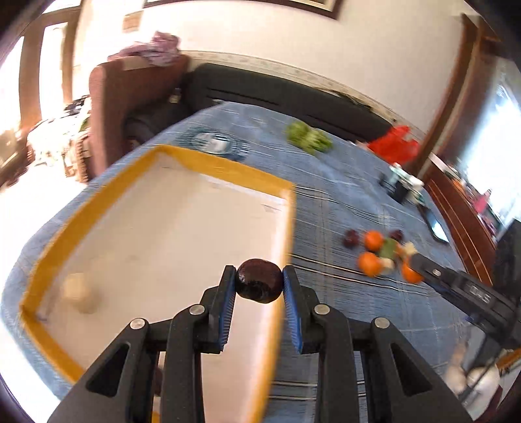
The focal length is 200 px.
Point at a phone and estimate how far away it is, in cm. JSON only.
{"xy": [427, 215], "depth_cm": 44.1}
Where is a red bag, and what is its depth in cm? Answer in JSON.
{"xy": [391, 147], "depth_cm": 101.7}
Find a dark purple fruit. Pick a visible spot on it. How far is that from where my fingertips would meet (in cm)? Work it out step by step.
Where the fingertips would meet: pixel (259, 271), depth ≈ 13.1 cm
Dark purple fruit: pixel (259, 279), depth ≈ 10.6 cm
Forward = object depth - fingertip depth = 10.6 - 13.1 = -2.5 cm
Right of the fingertips ≈ 0.0 cm
Down from the fingertips ≈ -0.2 cm
Total distance = sqrt(forward^2 + right^2 + down^2) = sqrt((-2.5)^2 + 0.0^2 + (-0.2)^2) = 2.5 cm
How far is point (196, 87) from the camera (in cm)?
127.3
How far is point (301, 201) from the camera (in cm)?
33.3
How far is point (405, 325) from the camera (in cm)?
20.0
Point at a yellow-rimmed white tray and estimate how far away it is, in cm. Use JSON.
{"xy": [156, 238], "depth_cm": 20.8}
